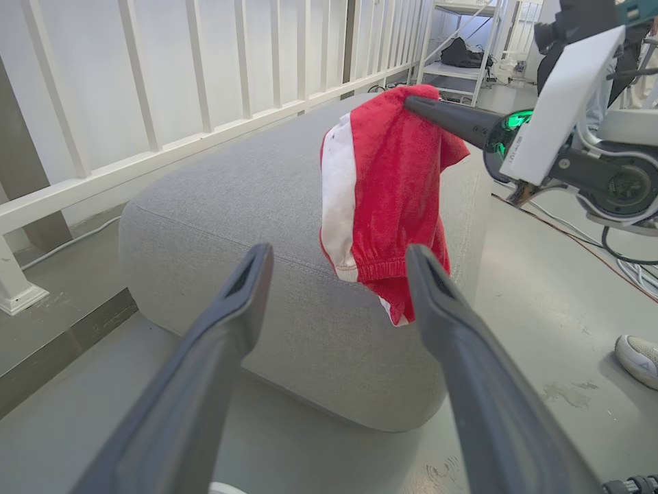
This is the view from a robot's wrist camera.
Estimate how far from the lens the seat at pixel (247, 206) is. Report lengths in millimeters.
468 millimeters.
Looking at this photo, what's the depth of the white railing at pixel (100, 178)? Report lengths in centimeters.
70 centimeters.
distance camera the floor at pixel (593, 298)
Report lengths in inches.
35 inches.
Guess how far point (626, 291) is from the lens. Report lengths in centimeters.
94 centimeters.
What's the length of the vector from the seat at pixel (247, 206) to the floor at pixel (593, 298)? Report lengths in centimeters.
96 centimeters.
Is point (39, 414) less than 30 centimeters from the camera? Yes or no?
No.
